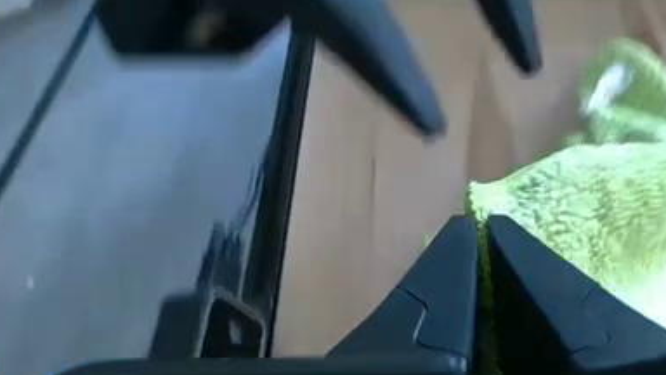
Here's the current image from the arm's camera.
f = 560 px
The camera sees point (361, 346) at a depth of 6.2cm.
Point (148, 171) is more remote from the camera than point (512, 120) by 142.5cm.
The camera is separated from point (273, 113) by 39.6cm.
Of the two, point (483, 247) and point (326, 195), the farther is point (326, 195).
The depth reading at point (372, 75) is 14.8cm.
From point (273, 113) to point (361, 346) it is 34.3cm.
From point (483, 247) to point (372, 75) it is 7.0cm.
